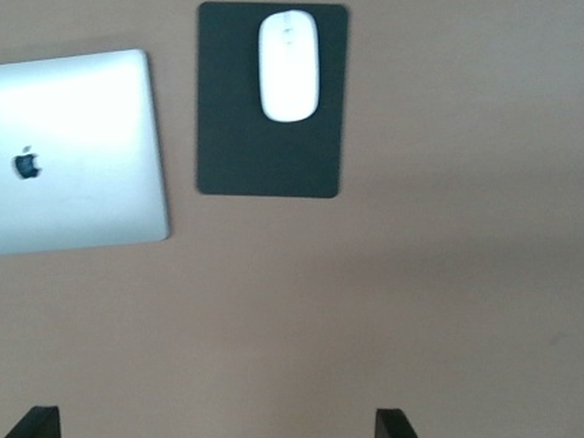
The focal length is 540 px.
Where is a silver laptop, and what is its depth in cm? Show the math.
Pixel: (33, 156)
Opposite edges: (12, 63), (34, 250)
Span in pixels = sqrt((34 - 12)^2 + (250 - 63)^2) = 188 px
Physical span ≈ 21.2 cm
Distance from the camera = focal length * physical span / span in pixels = 540 * 21.2 / 188 = 60.9 cm
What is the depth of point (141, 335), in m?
0.651
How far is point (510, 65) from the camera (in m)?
0.578
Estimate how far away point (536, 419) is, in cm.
66.3
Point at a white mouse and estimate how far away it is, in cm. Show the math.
Pixel: (288, 35)
Opposite edges: (289, 11), (289, 121)
Span in pixels = 121 - 11 = 110 px
Physical span ≈ 11.3 cm
Distance from the camera = focal length * physical span / span in pixels = 540 * 11.3 / 110 = 55.5 cm
